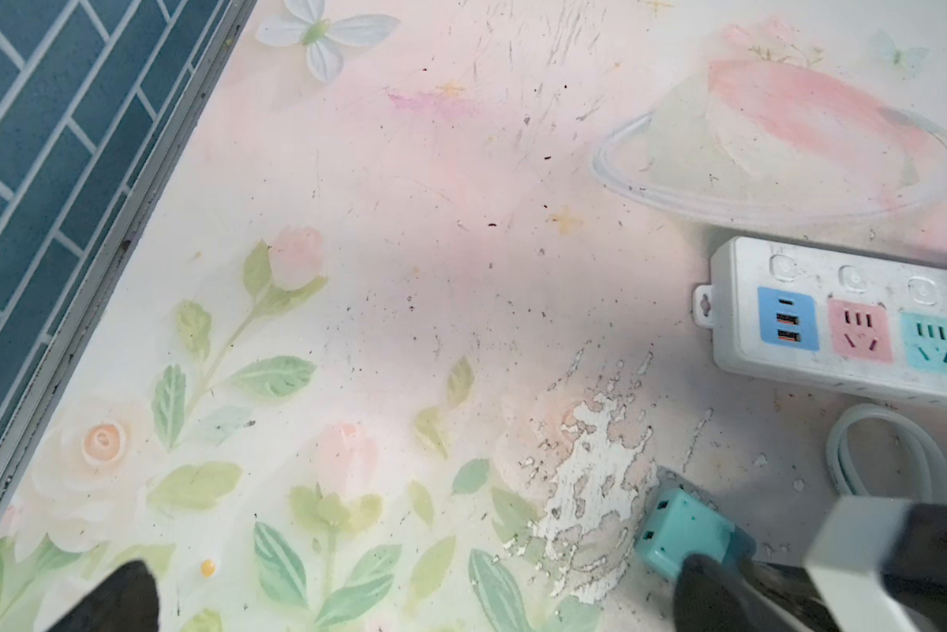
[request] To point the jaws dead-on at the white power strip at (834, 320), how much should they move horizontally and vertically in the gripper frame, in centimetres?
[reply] It's 25.8 centimetres to the right and 8.8 centimetres down in the gripper's frame.
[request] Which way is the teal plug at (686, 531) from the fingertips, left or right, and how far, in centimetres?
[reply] It comes to 15.0 centimetres to the right.
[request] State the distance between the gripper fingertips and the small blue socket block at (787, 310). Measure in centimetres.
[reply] approx 32.8 centimetres
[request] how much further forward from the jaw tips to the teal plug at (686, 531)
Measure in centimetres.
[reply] Around 13.5 centimetres forward.
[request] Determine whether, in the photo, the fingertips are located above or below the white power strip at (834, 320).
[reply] The fingertips appear below the white power strip at (834, 320) in the photo.
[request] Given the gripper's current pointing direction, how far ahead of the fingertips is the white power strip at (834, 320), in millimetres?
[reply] Still 213 millimetres.
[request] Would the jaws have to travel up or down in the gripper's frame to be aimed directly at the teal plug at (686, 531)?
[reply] In the end effector's frame, the vertical direction toward the teal plug at (686, 531) is down.
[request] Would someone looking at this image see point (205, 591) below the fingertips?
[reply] Yes.
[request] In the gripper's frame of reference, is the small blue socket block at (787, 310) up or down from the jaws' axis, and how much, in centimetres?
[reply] Move 8.4 centimetres down.
